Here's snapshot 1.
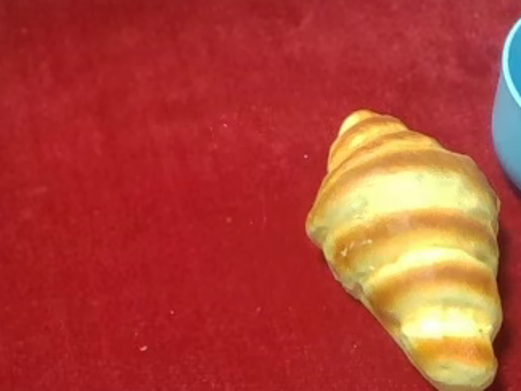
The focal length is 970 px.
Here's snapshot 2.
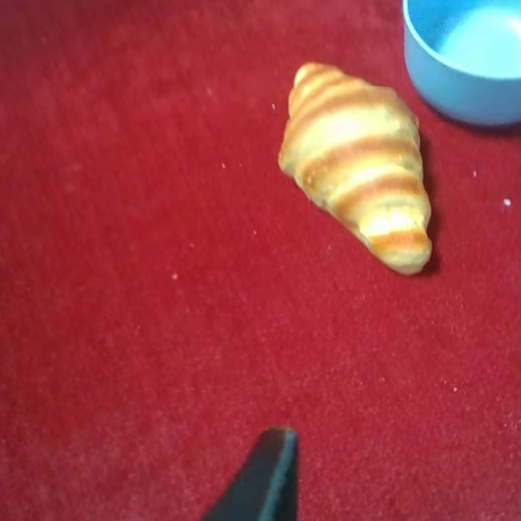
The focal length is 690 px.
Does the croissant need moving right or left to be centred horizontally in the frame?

left

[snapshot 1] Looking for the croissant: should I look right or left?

right

